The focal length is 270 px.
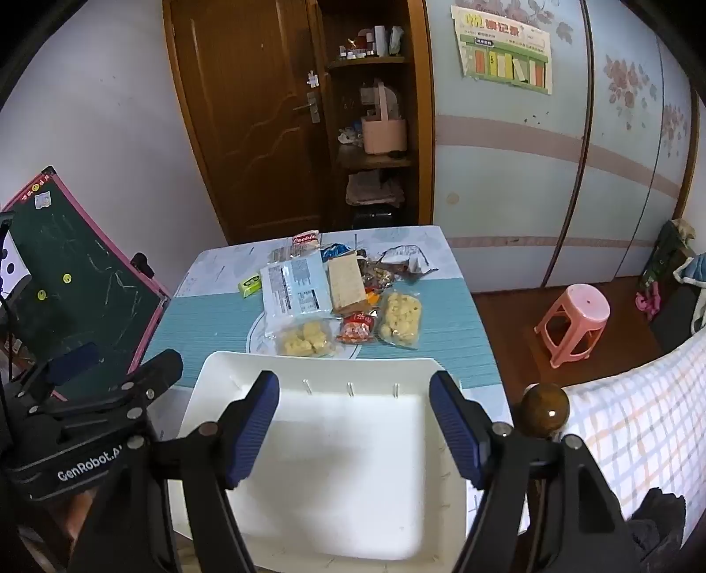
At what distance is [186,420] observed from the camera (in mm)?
253

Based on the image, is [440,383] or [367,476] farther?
[367,476]

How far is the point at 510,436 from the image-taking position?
0.238ft

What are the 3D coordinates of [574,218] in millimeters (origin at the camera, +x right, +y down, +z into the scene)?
(1100, -421, 959)

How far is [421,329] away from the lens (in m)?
0.42

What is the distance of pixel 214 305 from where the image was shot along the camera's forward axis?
1.695 feet

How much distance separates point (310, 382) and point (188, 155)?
164.9 centimetres

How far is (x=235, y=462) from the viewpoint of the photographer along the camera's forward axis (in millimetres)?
69

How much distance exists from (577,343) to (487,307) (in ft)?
1.72

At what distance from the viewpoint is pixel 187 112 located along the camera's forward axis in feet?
3.54

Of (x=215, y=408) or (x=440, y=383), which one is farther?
(x=215, y=408)

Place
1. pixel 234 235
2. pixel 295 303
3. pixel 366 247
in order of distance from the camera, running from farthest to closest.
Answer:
pixel 234 235
pixel 366 247
pixel 295 303

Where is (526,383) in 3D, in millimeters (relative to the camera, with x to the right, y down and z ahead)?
(746, 347, 960)

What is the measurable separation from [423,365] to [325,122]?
1.46 m

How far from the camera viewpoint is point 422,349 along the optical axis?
397mm

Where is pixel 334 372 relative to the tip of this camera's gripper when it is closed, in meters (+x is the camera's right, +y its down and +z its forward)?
(-0.026, 0.050, 0.199)

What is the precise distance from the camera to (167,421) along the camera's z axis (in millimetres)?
337

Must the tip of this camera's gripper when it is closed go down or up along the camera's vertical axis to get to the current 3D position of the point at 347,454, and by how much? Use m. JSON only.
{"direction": "down", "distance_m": 0.151}

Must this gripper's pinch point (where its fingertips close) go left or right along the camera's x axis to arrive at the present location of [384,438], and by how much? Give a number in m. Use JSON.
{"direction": "right", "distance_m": 0.036}

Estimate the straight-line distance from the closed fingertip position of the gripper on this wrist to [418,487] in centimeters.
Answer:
23.2

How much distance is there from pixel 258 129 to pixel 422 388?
1583 millimetres

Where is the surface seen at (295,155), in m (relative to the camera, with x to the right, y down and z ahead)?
(-0.343, -0.868, 1.391)

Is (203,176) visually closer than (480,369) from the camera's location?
No

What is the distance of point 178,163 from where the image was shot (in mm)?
1163

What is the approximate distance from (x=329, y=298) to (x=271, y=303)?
101mm

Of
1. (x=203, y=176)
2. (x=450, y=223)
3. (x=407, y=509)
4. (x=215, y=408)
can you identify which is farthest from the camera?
(x=203, y=176)

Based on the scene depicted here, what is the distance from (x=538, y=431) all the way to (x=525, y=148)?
99.1 centimetres
